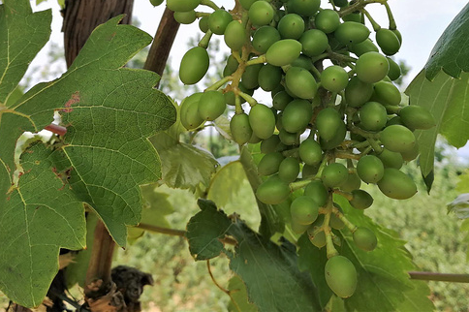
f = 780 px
<question>Say the depth of the spot at (365, 101).</question>
<answer>approximately 25.9cm</answer>
<question>camera to the unripe green grape at pixel (341, 276) distance pls</question>
<answer>approximately 24.7cm</answer>
<question>How long would a straight line from the unripe green grape at pixel (341, 276) to the spot at (365, 101) be?</question>
<answer>approximately 5.8cm</answer>
<question>From the camera, how far is the spot at (51, 229)?</question>
<answer>approximately 27.9cm</answer>
<question>So how far away from us is the spot at (384, 98) in this picture?</question>
<answer>approximately 25.9cm</answer>
<question>How far back from the lens is the spot at (396, 189)?</question>
<answer>approximately 24.9cm</answer>
<question>How far is it from the spot at (396, 189) over to the spot at (51, 229)?</question>
<answer>approximately 12.3cm</answer>
